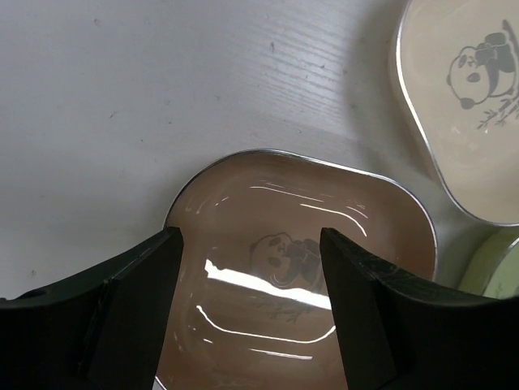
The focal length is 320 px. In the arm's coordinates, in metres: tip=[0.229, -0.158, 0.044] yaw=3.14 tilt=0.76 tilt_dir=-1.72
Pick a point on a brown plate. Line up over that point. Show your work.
Brown plate: pixel (268, 191)
Spot straight below the gripper: (244, 222)
Gap right in the image: about 0.013 m
Gap up in the image: about 0.017 m
Image right, in the arm's axes = (cos(yaw), sin(yaw)) = (cos(3.14), sin(3.14)) = (-1.000, 0.002)
Image up, in the arm's axes = (-sin(yaw), cos(yaw)) = (-0.002, -1.000)
Move = gap right * image right + gap up * image up = 0.013 * (-1.000, 0.002) + 0.017 * (-0.002, -1.000) = (-0.013, -0.017) m
New position = tip + move = (0.229, -0.158) + (-0.013, -0.017) = (0.216, -0.175) m
Length of the move = sqrt((-0.013)^2 + (-0.017)^2) = 0.021 m
Lined up before moving (within 0.02 m)? 0.021 >= 0.02, so no
